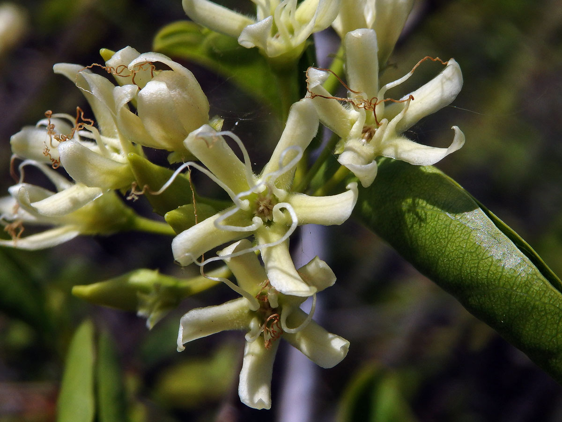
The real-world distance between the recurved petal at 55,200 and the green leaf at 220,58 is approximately 3 centimetres.
